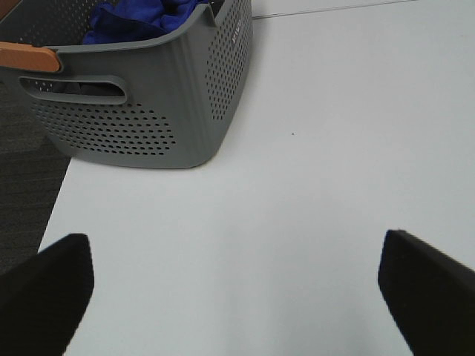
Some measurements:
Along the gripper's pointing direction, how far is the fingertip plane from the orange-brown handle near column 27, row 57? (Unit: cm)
Roughly 25.5 centimeters.

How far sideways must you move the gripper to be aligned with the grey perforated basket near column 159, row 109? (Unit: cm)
7.7 centimeters to the left or so.

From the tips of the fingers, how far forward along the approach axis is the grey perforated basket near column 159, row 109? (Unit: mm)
278 millimeters from the fingertips.

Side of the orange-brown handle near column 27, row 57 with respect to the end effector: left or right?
I'd say left.

